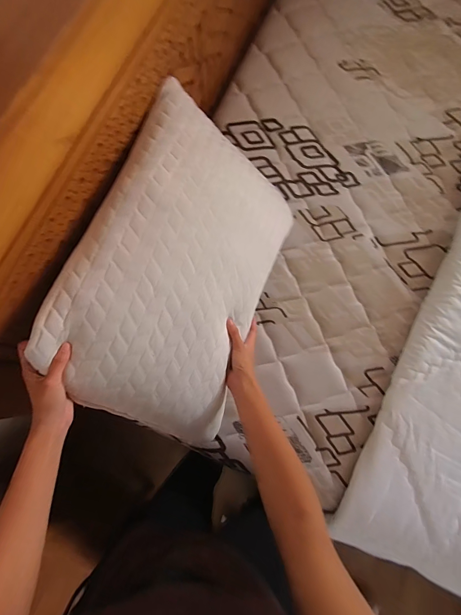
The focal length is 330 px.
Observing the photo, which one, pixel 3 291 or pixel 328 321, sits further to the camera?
pixel 328 321

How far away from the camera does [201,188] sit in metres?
0.51

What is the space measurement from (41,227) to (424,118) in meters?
0.93

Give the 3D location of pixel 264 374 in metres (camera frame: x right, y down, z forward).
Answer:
(0.071, 0.141, 0.697)

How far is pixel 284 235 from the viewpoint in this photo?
687 millimetres

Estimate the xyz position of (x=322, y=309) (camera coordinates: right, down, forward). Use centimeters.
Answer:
(20.0, 0.3, 72.0)

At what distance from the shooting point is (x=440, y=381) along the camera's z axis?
25.61 inches

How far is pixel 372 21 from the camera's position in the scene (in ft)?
2.95

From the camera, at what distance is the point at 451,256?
717mm

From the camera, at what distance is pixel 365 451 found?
0.64 m

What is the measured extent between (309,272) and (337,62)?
61.0 centimetres

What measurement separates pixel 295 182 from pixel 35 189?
578 millimetres

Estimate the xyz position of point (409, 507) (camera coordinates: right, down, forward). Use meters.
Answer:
(0.328, 0.367, 0.611)

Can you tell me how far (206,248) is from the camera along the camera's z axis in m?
0.51

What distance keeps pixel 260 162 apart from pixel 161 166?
1.241 feet

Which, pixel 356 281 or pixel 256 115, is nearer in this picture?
pixel 356 281

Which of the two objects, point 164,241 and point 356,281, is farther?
point 356,281

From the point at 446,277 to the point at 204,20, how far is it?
2.297ft

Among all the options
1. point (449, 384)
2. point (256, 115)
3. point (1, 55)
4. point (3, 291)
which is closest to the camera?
point (1, 55)

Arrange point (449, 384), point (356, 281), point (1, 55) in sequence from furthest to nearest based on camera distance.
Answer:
point (356, 281)
point (449, 384)
point (1, 55)

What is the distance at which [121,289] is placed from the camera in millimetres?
445

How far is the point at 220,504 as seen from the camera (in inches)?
35.00

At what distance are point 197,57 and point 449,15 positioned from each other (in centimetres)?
82.3
